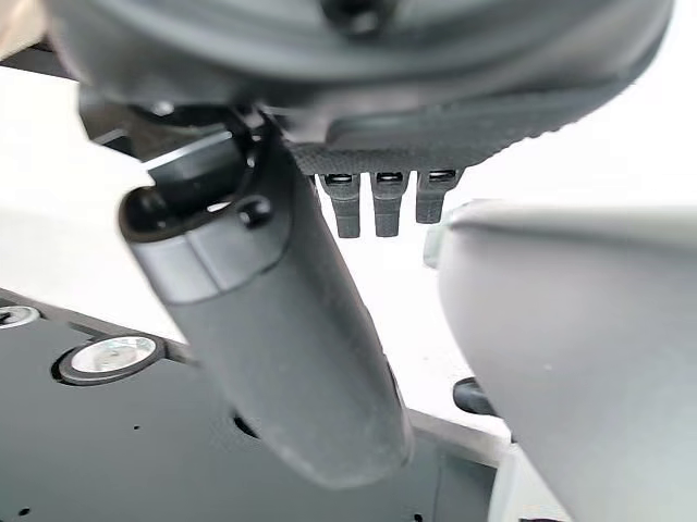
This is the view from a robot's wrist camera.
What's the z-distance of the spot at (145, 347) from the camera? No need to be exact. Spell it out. Seventy-one centimetres.
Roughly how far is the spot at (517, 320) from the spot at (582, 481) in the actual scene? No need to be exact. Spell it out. Five centimetres.
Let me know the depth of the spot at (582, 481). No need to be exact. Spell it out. Ten centimetres.
